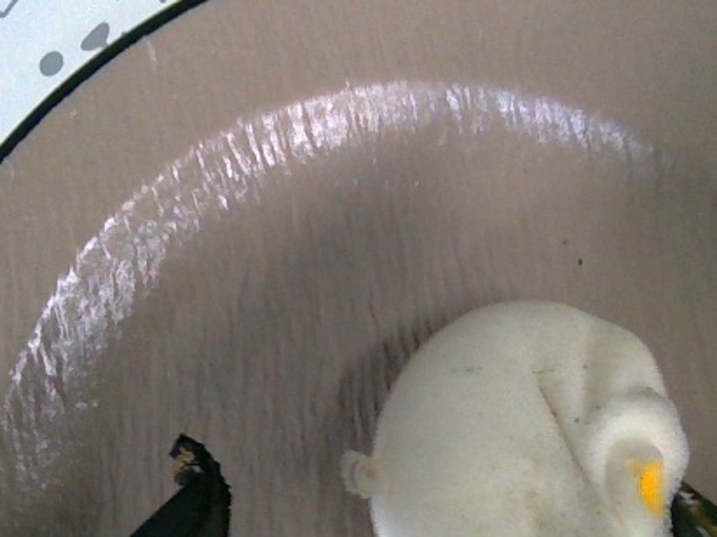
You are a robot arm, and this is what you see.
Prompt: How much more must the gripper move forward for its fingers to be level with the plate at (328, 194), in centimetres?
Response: Estimated 7 centimetres.

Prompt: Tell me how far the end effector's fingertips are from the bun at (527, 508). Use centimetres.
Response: It measures 2 centimetres.

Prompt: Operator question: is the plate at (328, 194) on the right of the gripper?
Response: no

